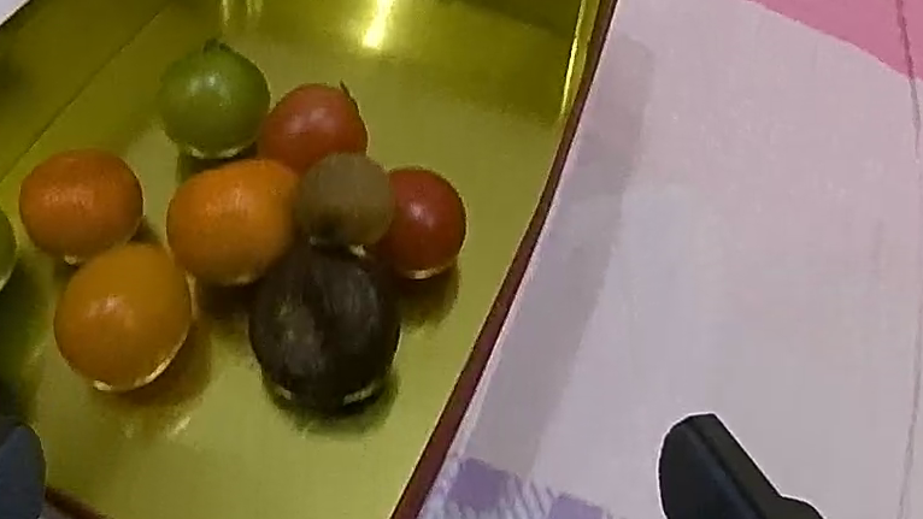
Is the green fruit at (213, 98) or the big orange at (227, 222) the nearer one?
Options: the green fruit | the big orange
the big orange
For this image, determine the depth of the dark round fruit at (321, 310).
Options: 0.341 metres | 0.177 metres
0.177 metres
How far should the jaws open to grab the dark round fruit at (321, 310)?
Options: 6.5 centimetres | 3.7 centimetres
3.7 centimetres
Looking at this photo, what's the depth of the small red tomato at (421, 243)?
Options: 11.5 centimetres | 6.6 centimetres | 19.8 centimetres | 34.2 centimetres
19.8 centimetres
